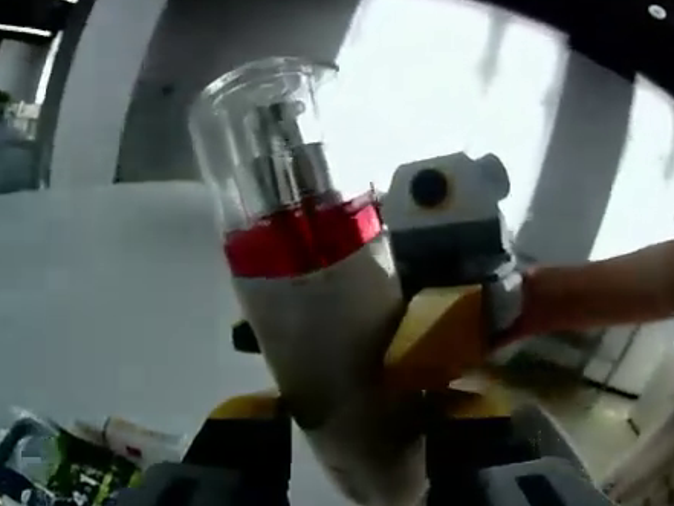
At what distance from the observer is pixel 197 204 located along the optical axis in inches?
41.15

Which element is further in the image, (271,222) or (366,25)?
(366,25)

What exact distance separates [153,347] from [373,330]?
1.308ft

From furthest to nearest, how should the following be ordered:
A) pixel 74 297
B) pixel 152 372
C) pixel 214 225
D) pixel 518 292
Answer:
pixel 214 225 → pixel 74 297 → pixel 152 372 → pixel 518 292

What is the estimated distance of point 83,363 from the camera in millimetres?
285

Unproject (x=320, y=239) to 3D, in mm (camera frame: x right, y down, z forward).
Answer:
(-4, -3, 73)

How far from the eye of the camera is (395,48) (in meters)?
2.133

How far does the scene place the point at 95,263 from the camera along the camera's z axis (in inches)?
19.11

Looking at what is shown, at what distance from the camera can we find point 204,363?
0.380 metres

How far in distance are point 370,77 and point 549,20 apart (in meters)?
1.628

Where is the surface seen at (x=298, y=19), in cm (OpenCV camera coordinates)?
(-34.3, -200.1, 224.0)

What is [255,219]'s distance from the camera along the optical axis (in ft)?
0.246

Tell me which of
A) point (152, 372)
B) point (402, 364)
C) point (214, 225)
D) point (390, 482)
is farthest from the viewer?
point (214, 225)

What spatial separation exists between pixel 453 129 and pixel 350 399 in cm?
242.9

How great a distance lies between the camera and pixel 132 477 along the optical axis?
0.630ft

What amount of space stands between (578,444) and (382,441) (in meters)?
2.231

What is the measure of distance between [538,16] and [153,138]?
3.653 m

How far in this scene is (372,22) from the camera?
212.4cm

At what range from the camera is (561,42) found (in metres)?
1.666

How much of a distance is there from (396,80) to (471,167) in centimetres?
239.9

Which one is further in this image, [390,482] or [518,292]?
[518,292]

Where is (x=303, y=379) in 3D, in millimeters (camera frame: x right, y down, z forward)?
(-9, 33, 80)

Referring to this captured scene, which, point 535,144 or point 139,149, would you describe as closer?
point 535,144
